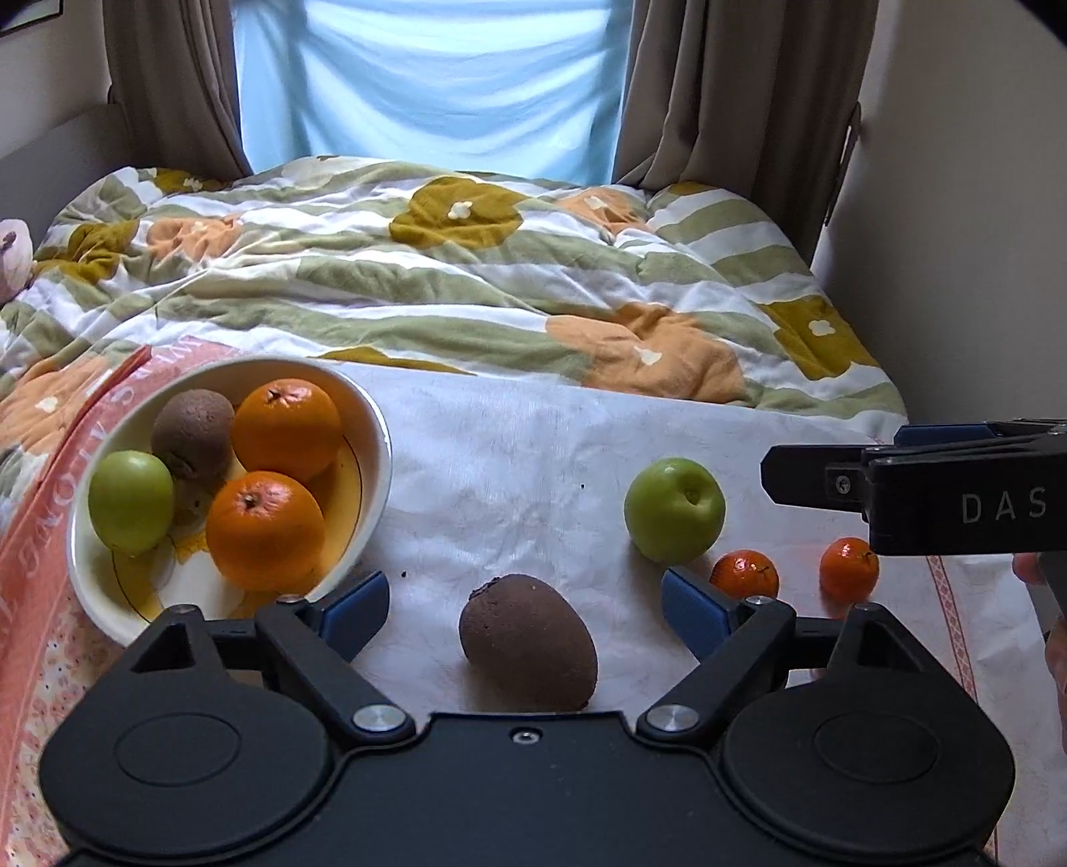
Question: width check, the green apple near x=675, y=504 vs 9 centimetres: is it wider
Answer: No.

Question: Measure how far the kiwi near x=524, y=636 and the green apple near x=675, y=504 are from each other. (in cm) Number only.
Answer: 9.6

